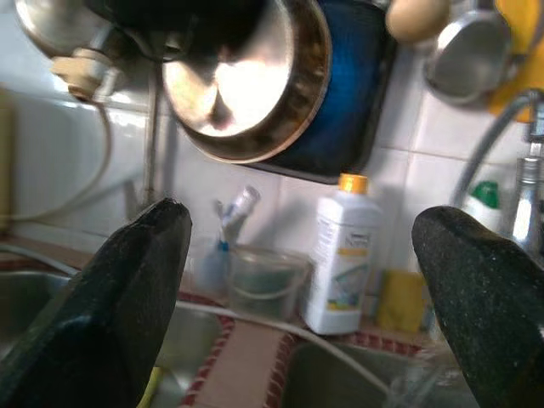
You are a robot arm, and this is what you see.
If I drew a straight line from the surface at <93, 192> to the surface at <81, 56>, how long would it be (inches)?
12
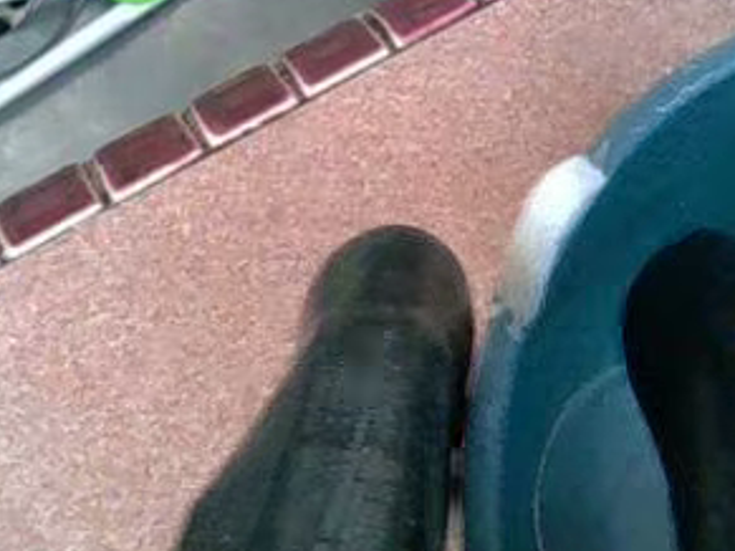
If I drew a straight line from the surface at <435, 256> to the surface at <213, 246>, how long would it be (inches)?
4
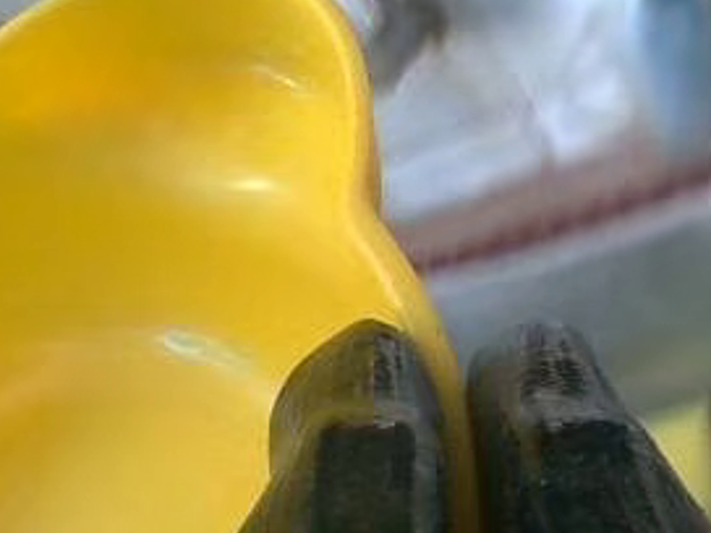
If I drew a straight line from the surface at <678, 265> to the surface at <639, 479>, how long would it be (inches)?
18
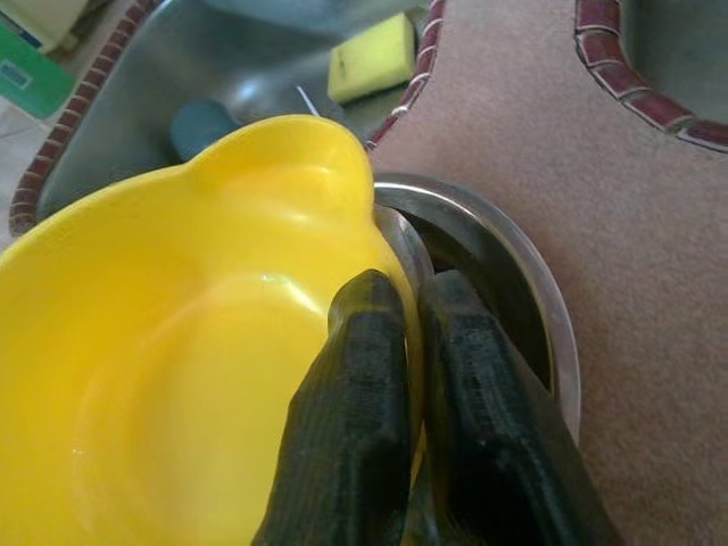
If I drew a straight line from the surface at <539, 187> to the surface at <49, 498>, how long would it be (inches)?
7
